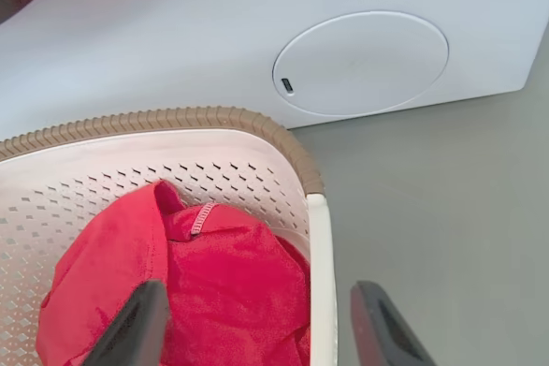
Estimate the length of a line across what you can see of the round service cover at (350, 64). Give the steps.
True span: about 10.0 cm
Endpoints: (272, 77), (448, 50)
Span in the image = sqrt((448 - 272)^2 + (77 - 50)^2) = 178 px
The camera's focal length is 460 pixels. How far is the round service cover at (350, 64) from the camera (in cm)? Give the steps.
Depth = focal length * true span / span in the image = 460 * 10.0 / 178 = 25.8 cm
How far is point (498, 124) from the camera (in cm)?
32.8
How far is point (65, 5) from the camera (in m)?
0.204
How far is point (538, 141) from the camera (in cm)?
31.8
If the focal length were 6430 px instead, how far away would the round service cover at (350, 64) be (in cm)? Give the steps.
Depth = focal length * true span / span in the image = 6430 * 10.0 / 178 = 361.2 cm
